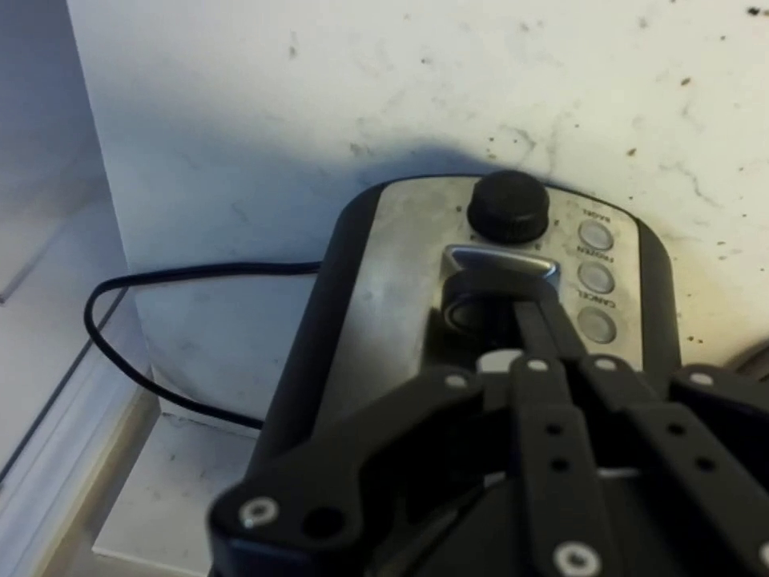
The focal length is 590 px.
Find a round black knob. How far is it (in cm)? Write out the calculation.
Position in the image: (508, 209)
Opposite edges: (468, 207), (548, 207)
Apparent size = 548 − 468 = 80 px
True size ≈ 2.8 cm
Depth = focal length × true size ÷ apparent size = 590 × 2.8 ÷ 80 = 20.6 cm
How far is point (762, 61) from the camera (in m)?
0.195
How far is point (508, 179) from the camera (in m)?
0.209
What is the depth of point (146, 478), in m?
0.456
